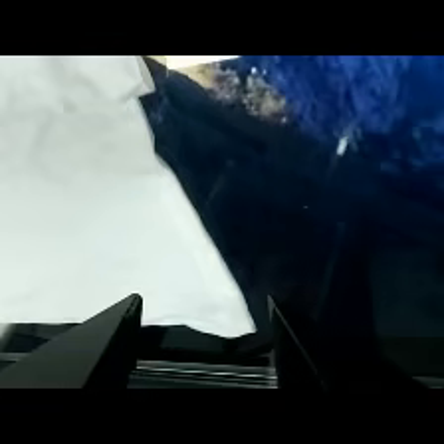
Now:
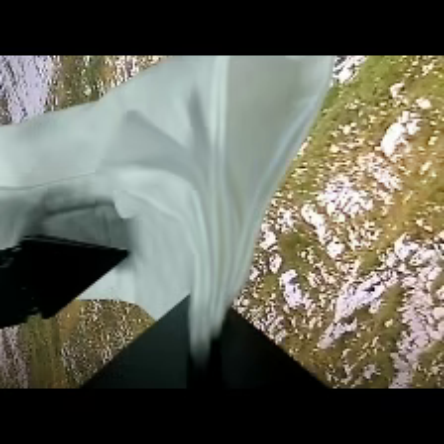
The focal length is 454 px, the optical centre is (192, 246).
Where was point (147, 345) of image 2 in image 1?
on the gripper
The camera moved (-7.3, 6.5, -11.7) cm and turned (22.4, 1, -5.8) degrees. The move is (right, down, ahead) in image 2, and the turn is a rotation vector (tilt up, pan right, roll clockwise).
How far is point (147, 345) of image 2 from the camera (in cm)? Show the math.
In image 1: it moves with the camera, so can't triangulate
Depth ~ 14.6 cm
